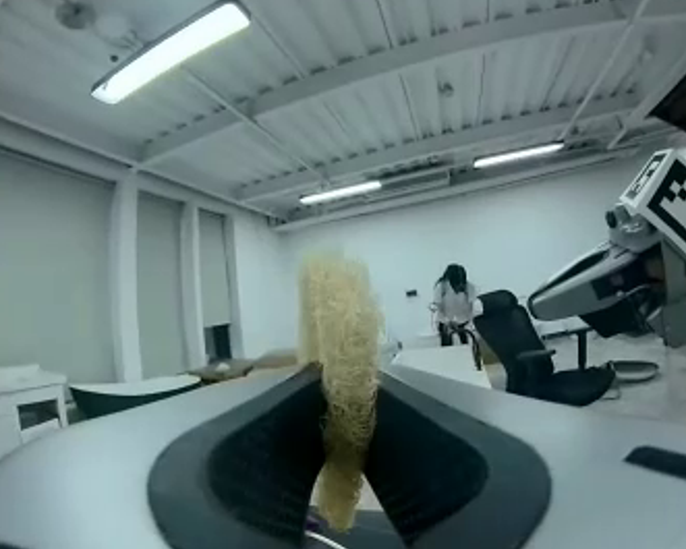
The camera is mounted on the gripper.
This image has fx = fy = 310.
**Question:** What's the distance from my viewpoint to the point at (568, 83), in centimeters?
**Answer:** 245.0 cm, roughly.

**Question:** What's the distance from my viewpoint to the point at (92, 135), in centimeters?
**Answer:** 219.5 cm, roughly.

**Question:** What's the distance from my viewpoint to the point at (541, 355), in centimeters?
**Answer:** 159.0 cm, roughly.

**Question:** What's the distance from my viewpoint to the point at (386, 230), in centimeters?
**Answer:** 496.7 cm, roughly.

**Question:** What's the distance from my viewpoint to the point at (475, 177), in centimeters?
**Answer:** 425.7 cm, roughly.

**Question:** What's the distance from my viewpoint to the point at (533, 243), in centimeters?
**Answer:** 430.5 cm, roughly.

